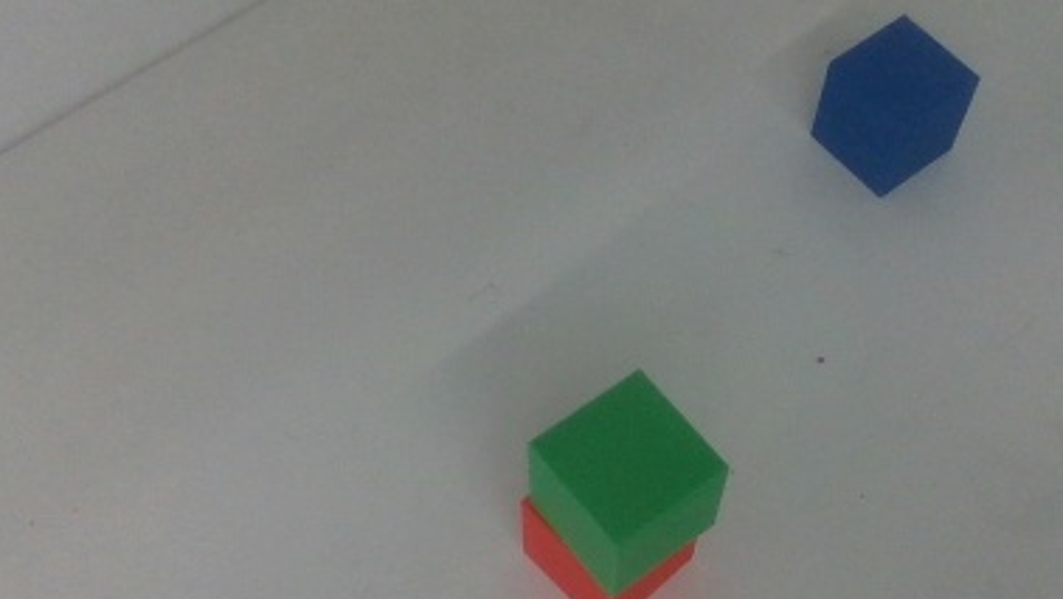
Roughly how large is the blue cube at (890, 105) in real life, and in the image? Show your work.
Real span ≈ 7.0 cm
Edge pixels: (842, 159), (944, 47)
Span in pixels = √((944 - 842)² + (159 - 47)²) = 151 px
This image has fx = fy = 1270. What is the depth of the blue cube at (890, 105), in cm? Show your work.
Depth = focal length × real span / span in pixels = 1270 × 7.0 / 151 = 58.9 cm
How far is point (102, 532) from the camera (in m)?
0.54
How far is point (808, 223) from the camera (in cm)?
62.3
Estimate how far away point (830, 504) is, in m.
0.55
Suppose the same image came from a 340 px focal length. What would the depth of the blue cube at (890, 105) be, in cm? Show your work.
Depth = focal length × real span / span in pixels = 340 × 7.0 / 151 = 15.8 cm
